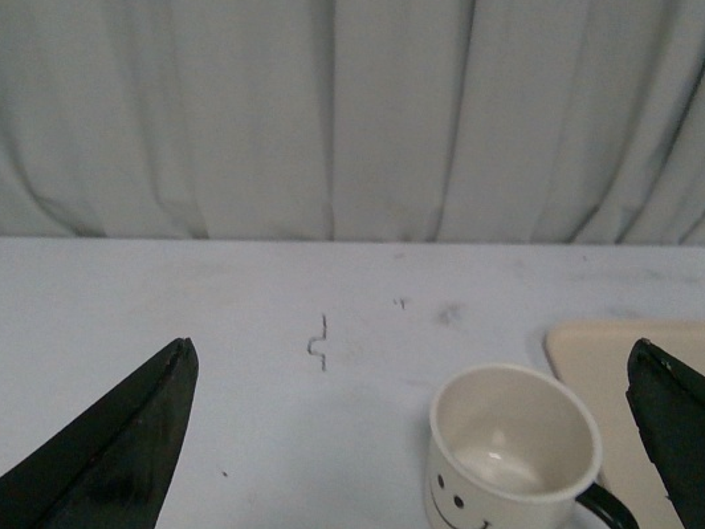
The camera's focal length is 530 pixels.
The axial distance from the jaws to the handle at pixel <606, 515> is 8.3 centimeters.
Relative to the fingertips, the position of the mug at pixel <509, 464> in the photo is lower.
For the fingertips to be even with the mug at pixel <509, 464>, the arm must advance 16.4 centimeters.
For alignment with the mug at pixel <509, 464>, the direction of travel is right.
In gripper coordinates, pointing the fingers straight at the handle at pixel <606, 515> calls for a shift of 12.1 centimeters to the right and 19.2 centimeters down.
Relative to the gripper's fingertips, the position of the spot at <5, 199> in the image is higher.
